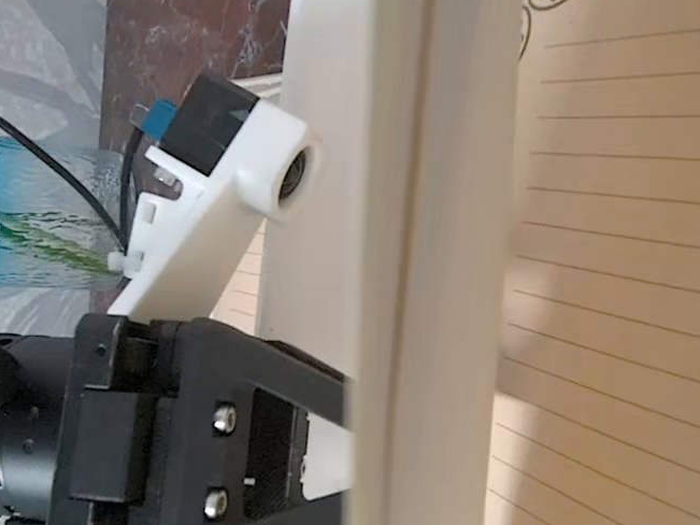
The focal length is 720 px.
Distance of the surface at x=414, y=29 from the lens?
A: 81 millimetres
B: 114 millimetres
A
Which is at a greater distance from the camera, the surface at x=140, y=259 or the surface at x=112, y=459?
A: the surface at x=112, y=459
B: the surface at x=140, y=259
B
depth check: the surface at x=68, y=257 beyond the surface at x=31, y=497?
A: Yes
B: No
A
